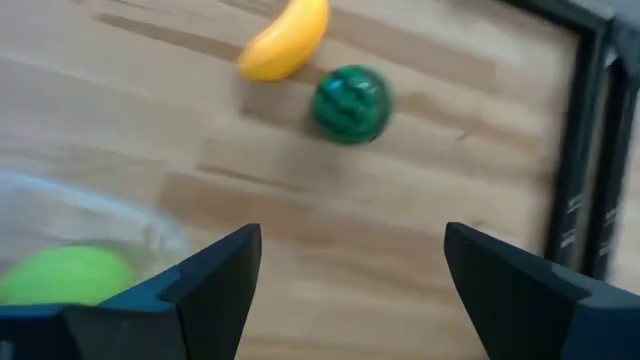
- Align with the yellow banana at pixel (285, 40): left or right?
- Left
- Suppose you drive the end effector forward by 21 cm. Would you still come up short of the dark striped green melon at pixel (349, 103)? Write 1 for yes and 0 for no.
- 0
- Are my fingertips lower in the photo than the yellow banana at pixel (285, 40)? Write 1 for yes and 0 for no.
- 1
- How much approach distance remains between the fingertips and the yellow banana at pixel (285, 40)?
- Roughly 17.0 cm
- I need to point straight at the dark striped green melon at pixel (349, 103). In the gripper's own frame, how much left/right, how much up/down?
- Right by 0.8 cm, up by 2.6 cm
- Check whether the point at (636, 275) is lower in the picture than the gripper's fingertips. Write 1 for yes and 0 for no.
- 1
